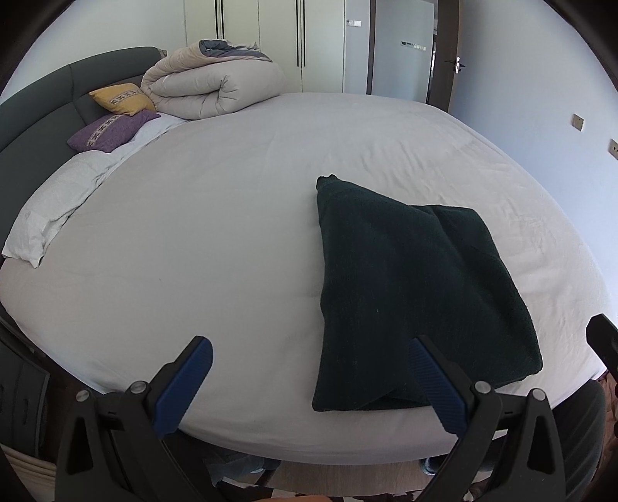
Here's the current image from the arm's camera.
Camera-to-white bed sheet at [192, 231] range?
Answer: Looks like 12.7 inches.
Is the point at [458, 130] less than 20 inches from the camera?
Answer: no
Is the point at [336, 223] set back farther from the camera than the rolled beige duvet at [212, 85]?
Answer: no
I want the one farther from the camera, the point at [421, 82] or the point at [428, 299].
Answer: The point at [421, 82].
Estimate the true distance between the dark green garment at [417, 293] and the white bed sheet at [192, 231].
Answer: Close to 12.3 inches.
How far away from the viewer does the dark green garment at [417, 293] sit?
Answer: Estimated at 8.5 inches.
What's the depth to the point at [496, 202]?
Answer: It's 14.4 inches away.
